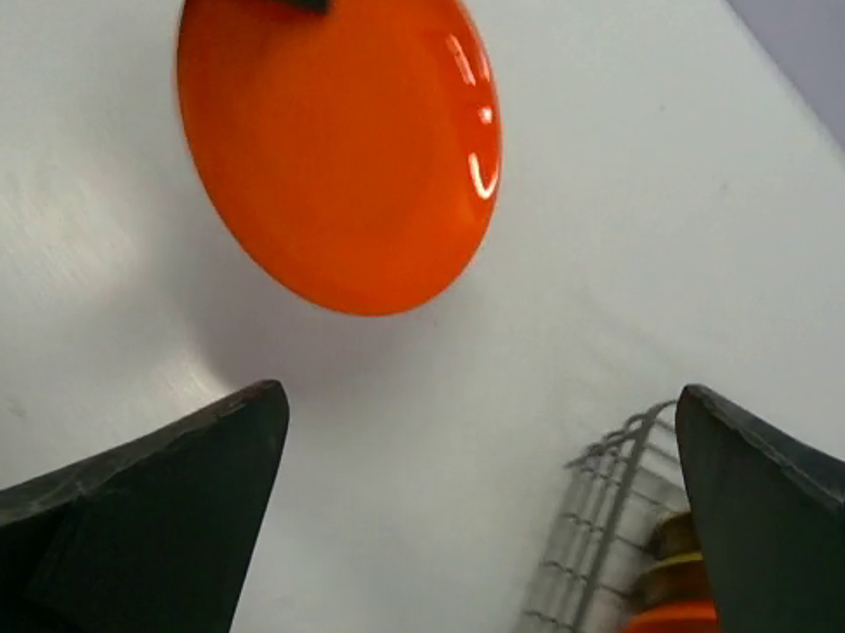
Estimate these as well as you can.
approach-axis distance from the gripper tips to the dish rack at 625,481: 5 inches
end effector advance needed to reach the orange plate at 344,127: 6 inches
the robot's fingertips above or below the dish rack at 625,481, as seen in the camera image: above
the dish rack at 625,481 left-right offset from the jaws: 3 inches to the right
